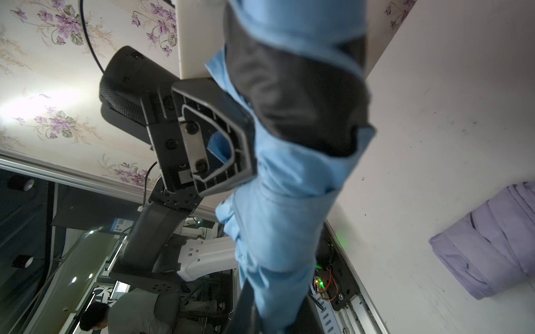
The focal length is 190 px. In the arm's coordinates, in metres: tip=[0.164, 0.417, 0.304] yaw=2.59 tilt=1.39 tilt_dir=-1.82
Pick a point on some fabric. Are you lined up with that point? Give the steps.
Fabric: at (483, 248)
Going straight down, the gripper lands at: (499, 318)
Gap right in the picture ~ 0.033 m (measured in the arm's xy plane; from this camera angle, the point appears left of the landing spot)
Gap up in the picture ~ 0.052 m
Picture right, in the arm's axes = (cos(yaw), sin(yaw)) = (cos(2.59), sin(2.59)) = (-0.852, 0.524)
Picture up, in the arm's axes = (-sin(yaw), cos(yaw)) = (-0.524, -0.852)
Move = gap right * picture right + gap up * picture up = 0.033 * (-0.852, 0.524) + 0.052 * (-0.524, -0.852) = (-0.055, -0.027) m
Target = tip + move = (0.164, 0.417) + (-0.055, -0.027) = (0.109, 0.390) m
Distance to move = sqrt((-0.055)**2 + (-0.027)**2) = 0.061 m
Lined up (within 0.02 m)? 0.061 >= 0.02, so no
